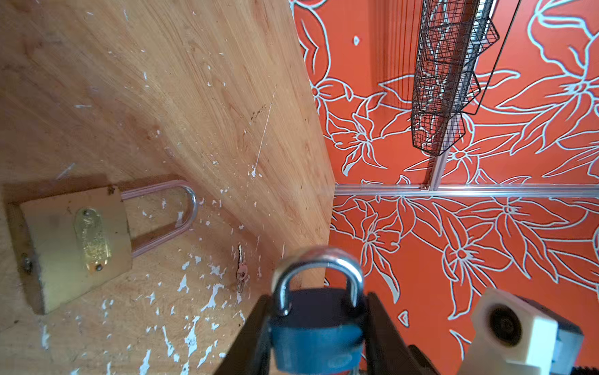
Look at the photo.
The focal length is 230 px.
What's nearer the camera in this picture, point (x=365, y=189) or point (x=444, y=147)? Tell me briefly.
Between point (x=365, y=189) and point (x=444, y=147), the one more in the foreground is point (x=444, y=147).

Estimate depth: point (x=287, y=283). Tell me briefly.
Along the camera's viewing axis, point (x=287, y=283) is 8.1 centimetres out.

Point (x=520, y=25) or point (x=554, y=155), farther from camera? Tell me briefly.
Measured from the camera, the farther of point (x=520, y=25) and point (x=554, y=155) is point (x=554, y=155).

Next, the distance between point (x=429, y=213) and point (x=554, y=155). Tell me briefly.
As the crow flies, point (x=429, y=213) to point (x=554, y=155) is 40.4 centimetres.

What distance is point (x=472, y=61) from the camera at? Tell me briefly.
Point (x=472, y=61) appears at a camera distance of 47.4 centimetres.

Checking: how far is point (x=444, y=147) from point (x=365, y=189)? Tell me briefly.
The distance separating point (x=444, y=147) and point (x=365, y=189) is roughly 35.7 centimetres.

